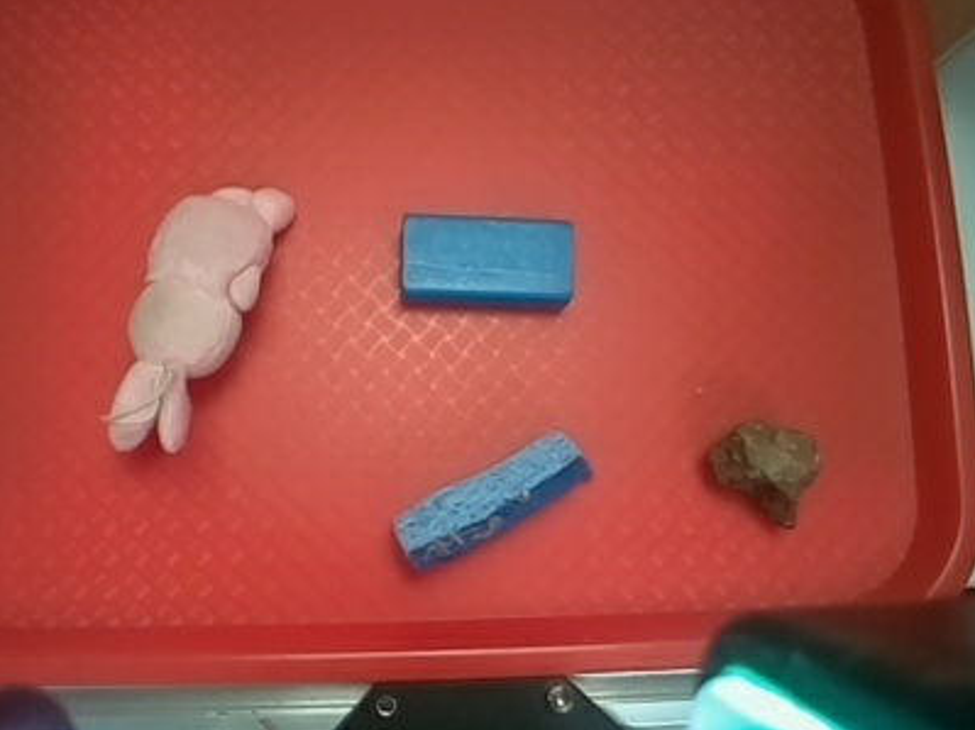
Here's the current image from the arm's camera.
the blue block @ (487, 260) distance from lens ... 30 cm
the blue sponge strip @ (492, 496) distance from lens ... 28 cm
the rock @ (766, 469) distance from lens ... 28 cm
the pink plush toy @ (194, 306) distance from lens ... 28 cm
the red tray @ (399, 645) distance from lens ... 28 cm
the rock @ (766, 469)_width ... 3 cm
